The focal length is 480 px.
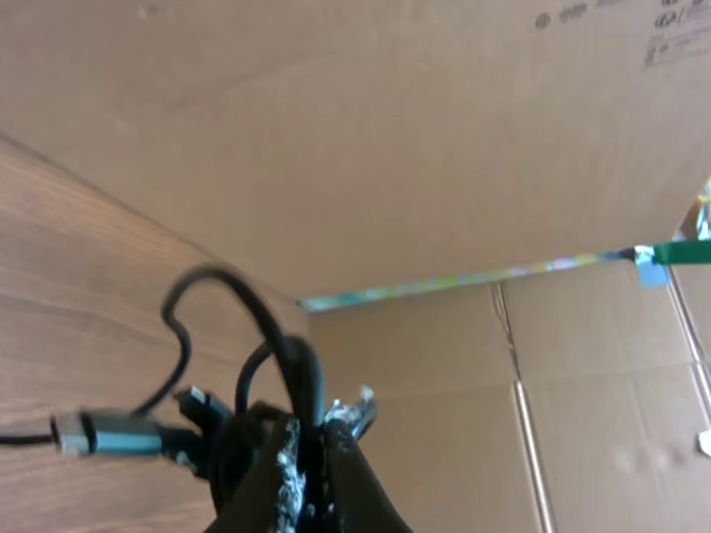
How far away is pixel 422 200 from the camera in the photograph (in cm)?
70.2

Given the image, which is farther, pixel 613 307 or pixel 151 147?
pixel 613 307

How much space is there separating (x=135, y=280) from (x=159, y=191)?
4.70 inches

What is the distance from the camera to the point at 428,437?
990mm

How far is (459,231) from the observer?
82.0cm

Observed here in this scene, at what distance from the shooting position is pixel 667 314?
93.0cm

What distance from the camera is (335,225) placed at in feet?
2.441

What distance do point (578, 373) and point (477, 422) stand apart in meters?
0.212

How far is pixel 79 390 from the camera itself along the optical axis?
19.13 inches

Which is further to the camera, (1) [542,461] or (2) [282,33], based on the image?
(1) [542,461]

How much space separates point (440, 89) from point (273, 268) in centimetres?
49.6

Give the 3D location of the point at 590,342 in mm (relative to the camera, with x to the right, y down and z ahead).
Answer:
(447, 146, 953)

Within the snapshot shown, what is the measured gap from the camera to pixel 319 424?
3.44 inches

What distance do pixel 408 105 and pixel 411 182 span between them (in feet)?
0.514

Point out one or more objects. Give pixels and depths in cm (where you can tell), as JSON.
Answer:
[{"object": "cord", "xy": [307, 388]}, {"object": "teal-tipped plug", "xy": [114, 434]}, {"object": "cardboard wall", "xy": [467, 133], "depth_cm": 56.3}]

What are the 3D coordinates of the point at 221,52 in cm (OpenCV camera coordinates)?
(-11.6, -18.5, 40.6)

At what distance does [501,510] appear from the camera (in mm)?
911

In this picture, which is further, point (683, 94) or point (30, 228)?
point (683, 94)
